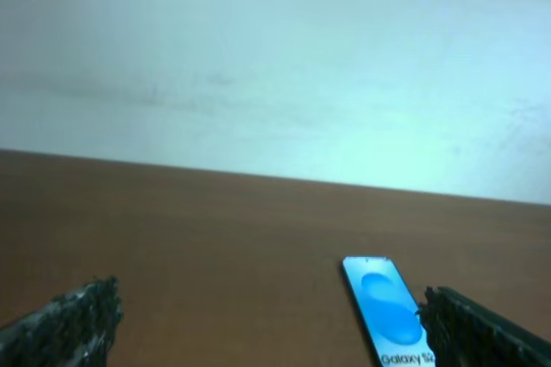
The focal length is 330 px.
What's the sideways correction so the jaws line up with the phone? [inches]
Right: 5.1 in
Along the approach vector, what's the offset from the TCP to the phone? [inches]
8.6 in
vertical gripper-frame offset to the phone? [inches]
Down: 9.0 in
